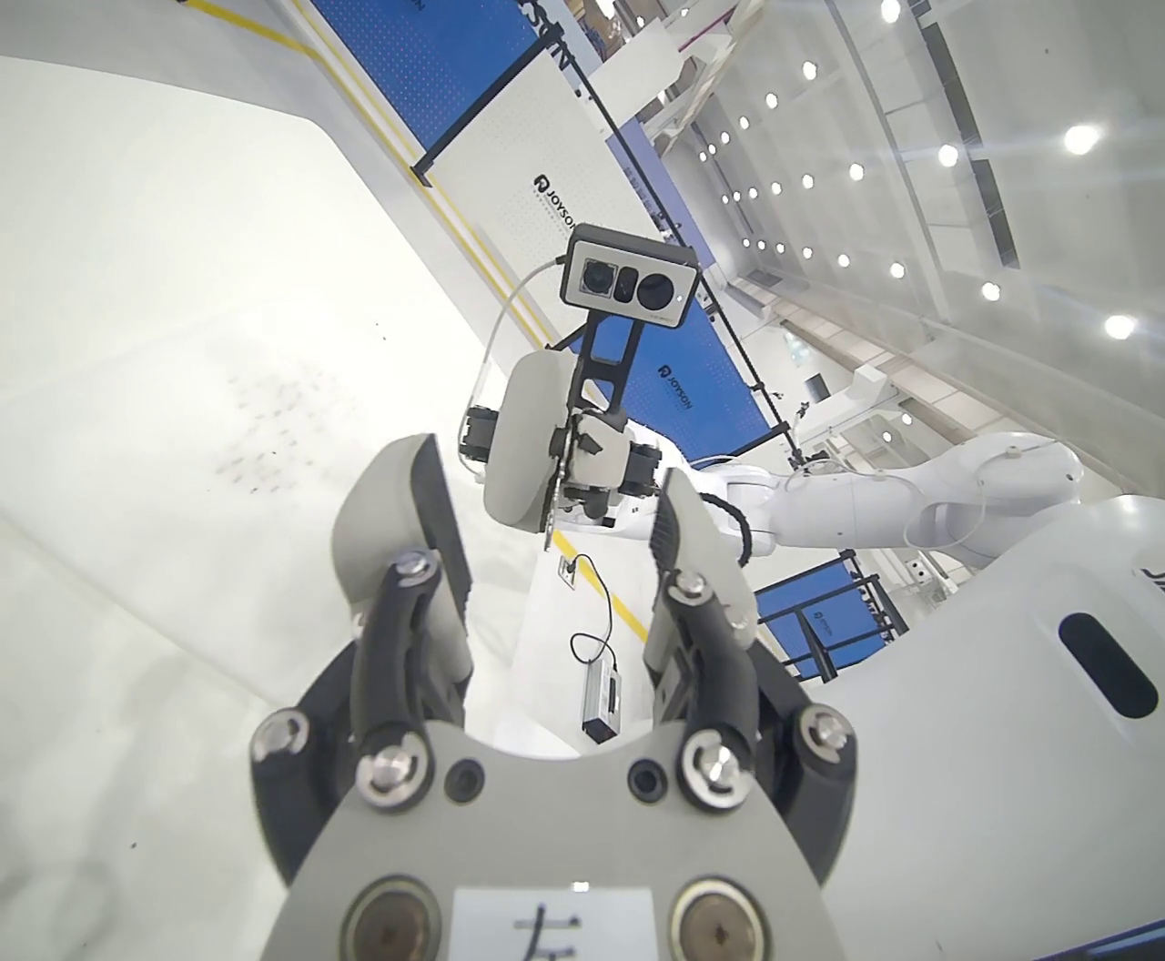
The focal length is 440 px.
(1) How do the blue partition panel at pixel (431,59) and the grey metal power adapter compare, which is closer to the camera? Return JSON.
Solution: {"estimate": "grey metal power adapter"}
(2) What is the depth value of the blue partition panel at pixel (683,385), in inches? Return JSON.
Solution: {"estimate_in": 123.3}
